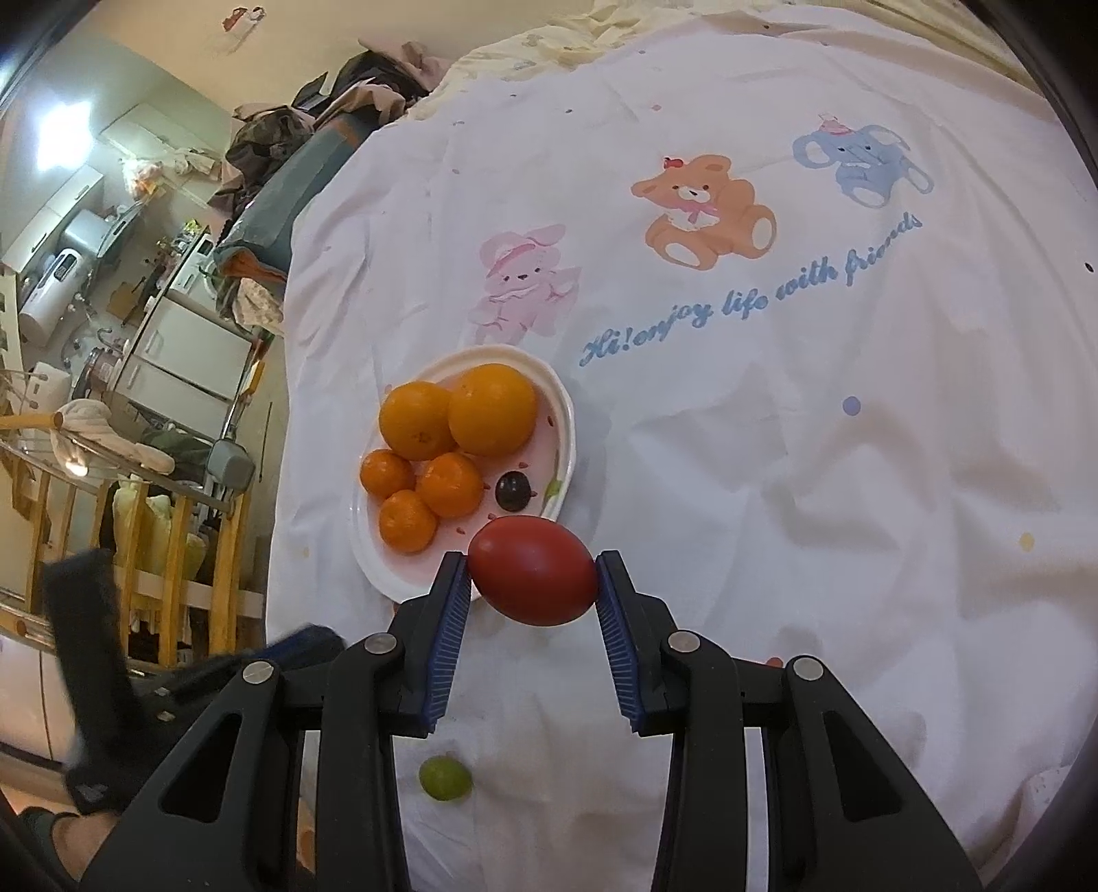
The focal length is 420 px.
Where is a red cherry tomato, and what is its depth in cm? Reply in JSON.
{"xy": [528, 565], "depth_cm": 10.8}
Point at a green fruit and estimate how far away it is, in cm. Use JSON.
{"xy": [444, 779], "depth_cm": 19.1}
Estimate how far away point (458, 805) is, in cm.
19.5
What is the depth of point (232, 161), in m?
0.556
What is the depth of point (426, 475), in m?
0.281
